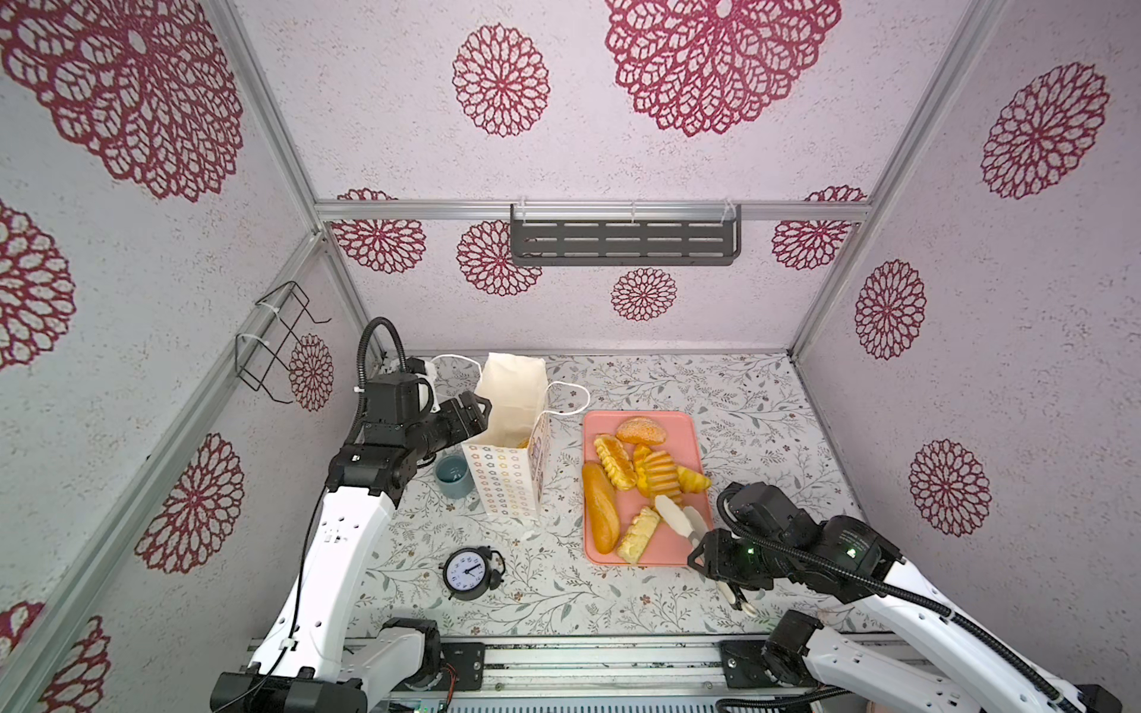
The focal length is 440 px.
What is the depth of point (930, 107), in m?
0.789
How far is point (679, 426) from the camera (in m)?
1.079
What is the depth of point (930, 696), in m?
0.513
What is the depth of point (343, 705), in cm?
40.9
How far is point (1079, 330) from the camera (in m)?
0.588
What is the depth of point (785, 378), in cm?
118.2
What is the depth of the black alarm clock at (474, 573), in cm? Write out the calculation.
Opposite edges: (444, 573), (503, 573)
True size ≈ 11.0 cm
Size in the image = 503 − 444 = 59 px
Distance = focal length × true size / size in the image = 440 × 11.0 / 59 = 82.0 cm
